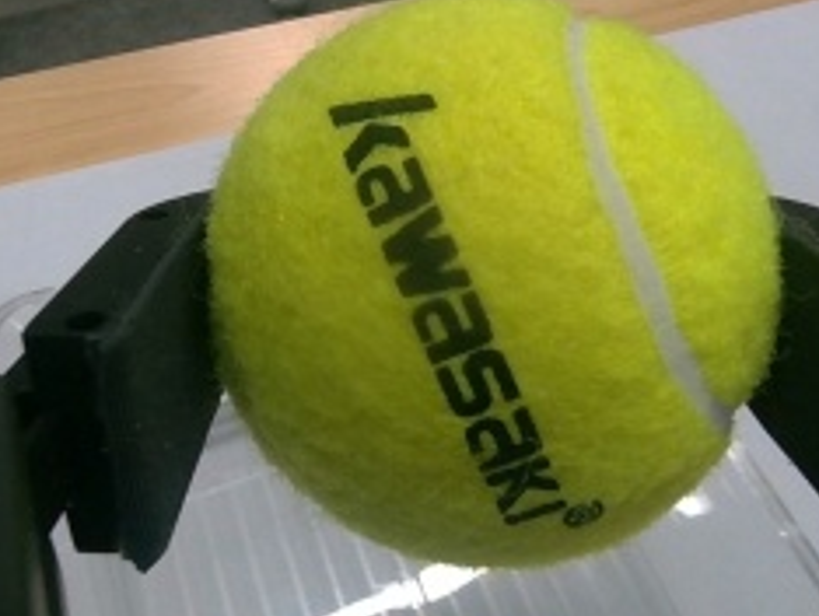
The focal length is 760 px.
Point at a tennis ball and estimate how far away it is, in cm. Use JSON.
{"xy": [495, 288], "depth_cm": 7.5}
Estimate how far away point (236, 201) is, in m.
0.09
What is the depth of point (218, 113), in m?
0.38
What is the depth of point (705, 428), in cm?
8.4
